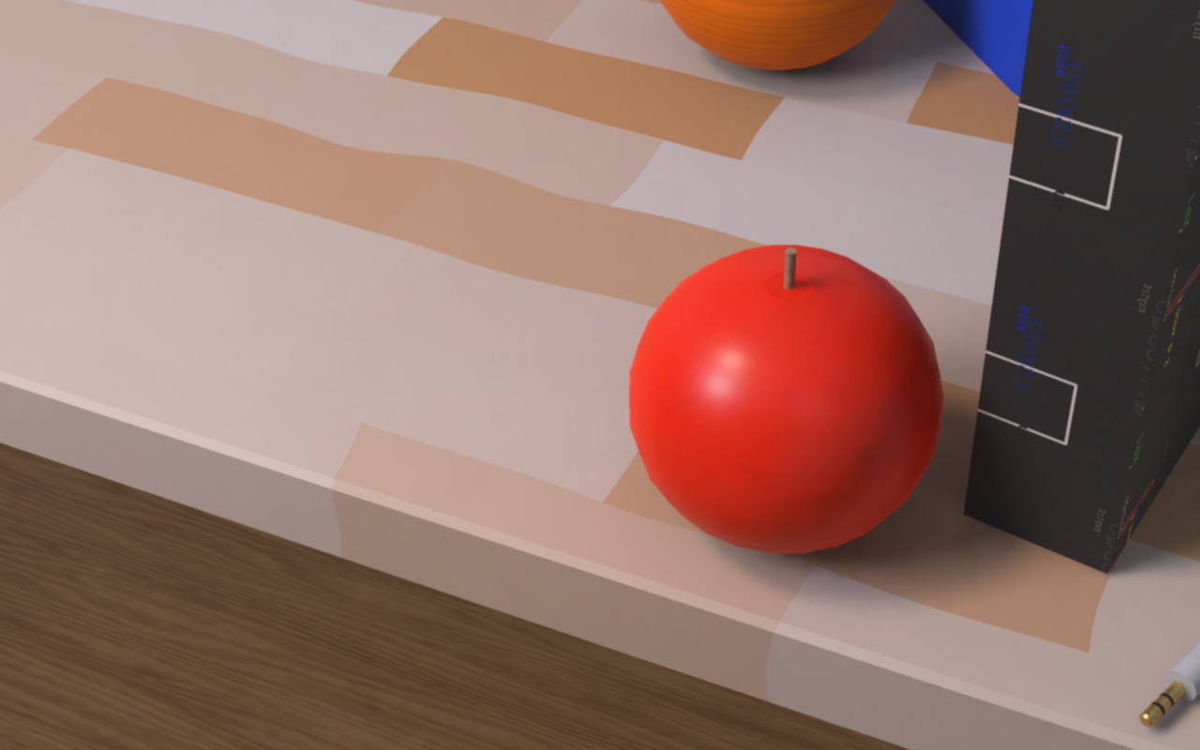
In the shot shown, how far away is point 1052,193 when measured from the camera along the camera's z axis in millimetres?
407

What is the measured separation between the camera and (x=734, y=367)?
1.409 feet

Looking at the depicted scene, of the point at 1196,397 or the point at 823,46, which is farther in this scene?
the point at 823,46

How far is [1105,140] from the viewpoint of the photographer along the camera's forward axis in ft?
1.284

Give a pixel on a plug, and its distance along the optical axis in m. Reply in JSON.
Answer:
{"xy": [1177, 688], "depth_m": 0.430}

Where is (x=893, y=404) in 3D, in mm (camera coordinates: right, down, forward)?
(66, 7, 433)

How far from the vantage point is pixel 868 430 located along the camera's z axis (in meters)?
0.430

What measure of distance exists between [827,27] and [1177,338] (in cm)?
20.1

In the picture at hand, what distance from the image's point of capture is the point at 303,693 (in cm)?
147.7

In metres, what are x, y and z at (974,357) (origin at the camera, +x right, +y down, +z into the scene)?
(0.102, -0.005, 0.524)

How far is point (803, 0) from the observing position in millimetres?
587

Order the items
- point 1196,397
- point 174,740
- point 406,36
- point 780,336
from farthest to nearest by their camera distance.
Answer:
point 174,740, point 406,36, point 1196,397, point 780,336

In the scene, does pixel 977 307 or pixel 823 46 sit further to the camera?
pixel 823 46

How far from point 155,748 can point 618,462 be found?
1035 mm

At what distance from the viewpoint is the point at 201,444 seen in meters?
0.510

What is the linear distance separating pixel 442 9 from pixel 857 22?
152mm

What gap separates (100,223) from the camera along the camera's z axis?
58.2 centimetres

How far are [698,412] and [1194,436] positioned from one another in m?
0.147
